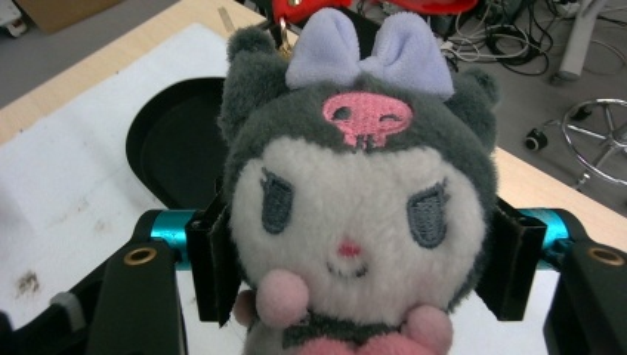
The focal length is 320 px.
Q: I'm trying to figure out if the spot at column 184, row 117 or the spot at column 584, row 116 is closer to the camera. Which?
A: The spot at column 184, row 117
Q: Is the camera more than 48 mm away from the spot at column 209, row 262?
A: Yes
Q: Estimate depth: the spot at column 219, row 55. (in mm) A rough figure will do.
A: 425 mm
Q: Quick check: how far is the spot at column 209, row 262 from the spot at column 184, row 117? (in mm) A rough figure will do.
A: 340 mm
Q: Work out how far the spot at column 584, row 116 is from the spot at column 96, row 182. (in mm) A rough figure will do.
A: 1380 mm
